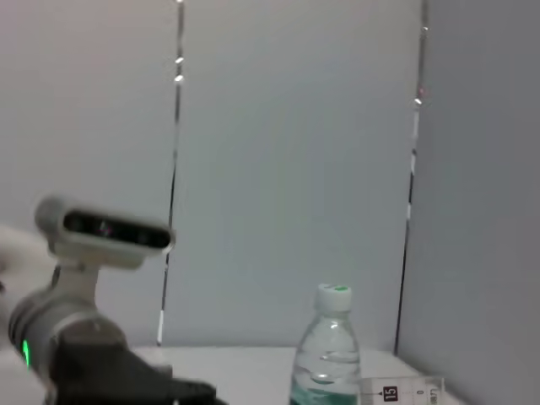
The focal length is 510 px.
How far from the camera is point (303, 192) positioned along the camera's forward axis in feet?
2.737

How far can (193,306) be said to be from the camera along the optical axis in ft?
2.647

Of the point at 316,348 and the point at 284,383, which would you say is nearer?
the point at 316,348

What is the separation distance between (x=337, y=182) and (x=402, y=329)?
0.912 feet

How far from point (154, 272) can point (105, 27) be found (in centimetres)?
36.8

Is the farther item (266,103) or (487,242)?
(266,103)

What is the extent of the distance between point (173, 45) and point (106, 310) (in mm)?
411

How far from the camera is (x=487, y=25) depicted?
704mm

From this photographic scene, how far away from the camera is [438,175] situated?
0.804 m

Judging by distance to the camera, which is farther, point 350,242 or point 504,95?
point 350,242

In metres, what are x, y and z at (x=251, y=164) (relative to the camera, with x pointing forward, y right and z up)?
(0.810, -0.038, 0.063)

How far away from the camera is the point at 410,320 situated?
0.859 metres

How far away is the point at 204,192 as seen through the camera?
79.6cm

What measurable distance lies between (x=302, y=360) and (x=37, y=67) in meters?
0.564

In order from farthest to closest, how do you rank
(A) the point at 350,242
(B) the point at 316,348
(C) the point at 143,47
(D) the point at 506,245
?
(A) the point at 350,242
(C) the point at 143,47
(D) the point at 506,245
(B) the point at 316,348

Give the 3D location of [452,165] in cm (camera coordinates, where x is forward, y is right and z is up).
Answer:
(77.1, 26.5, 5.7)

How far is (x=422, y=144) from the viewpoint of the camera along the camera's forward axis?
85.2 cm

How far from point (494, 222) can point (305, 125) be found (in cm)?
32.0

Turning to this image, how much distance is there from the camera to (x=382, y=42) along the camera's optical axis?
849mm

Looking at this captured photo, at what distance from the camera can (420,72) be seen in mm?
865

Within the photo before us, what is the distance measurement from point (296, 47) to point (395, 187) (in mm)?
285

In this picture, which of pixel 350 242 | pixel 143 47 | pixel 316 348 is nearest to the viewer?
pixel 316 348

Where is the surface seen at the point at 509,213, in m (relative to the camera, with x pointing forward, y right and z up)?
(0.652, 0.295, -0.013)
